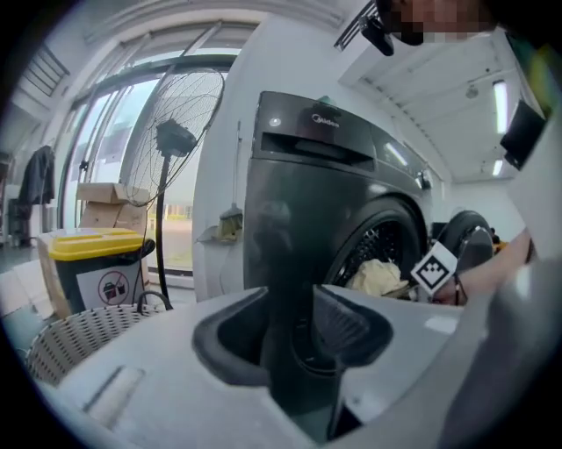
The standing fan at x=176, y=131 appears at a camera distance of 468 mm.
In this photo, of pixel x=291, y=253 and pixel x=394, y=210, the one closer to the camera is pixel x=291, y=253.
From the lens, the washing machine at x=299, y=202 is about 162 mm away.
